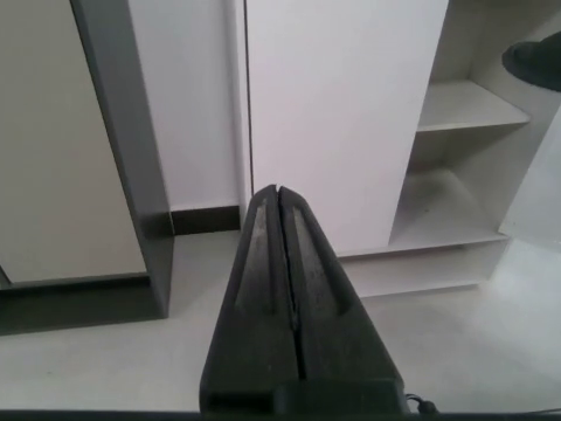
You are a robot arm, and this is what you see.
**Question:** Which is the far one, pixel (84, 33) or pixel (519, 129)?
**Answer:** pixel (519, 129)

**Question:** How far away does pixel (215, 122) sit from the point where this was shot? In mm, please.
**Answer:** 789

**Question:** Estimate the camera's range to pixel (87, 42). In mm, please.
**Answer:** 437

